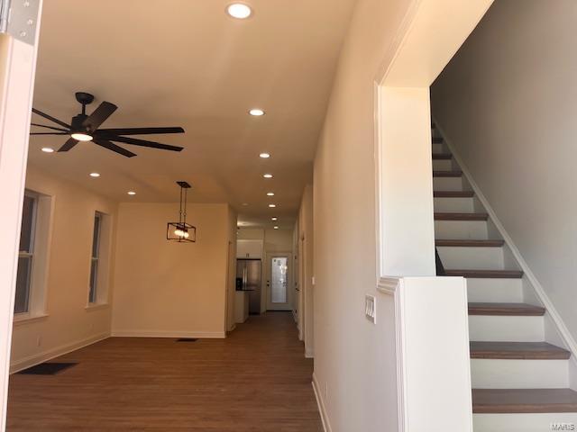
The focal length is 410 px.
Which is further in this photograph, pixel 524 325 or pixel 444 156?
pixel 444 156

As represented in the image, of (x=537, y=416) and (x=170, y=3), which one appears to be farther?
(x=170, y=3)

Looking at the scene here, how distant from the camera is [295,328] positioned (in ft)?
32.0

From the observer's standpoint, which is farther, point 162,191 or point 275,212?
point 275,212

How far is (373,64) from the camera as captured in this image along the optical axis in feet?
5.64

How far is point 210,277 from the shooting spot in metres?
8.41

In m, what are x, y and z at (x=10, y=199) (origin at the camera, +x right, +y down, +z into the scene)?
(-0.42, -0.03, 0.62)

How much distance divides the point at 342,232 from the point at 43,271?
5268 millimetres

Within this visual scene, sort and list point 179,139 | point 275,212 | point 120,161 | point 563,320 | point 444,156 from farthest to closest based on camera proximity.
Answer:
point 275,212 → point 120,161 → point 179,139 → point 444,156 → point 563,320

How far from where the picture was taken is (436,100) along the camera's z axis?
4.20m

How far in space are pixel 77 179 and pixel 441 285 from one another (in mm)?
6555

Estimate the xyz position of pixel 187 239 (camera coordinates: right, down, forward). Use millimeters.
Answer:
(-1993, 474, 8039)

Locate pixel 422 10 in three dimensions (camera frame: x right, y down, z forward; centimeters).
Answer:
(39, -59, 117)

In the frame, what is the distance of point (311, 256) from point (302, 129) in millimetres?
3030

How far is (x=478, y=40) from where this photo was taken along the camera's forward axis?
3.21 meters

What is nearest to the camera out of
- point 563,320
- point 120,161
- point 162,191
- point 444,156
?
point 563,320

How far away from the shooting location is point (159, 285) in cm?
840

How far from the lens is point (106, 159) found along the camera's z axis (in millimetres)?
5387

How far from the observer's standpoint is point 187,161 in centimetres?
540

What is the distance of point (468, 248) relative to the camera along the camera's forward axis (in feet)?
9.59

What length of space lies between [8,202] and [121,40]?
2.39 meters

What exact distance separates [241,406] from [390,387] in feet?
10.2

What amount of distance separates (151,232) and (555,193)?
7668 millimetres
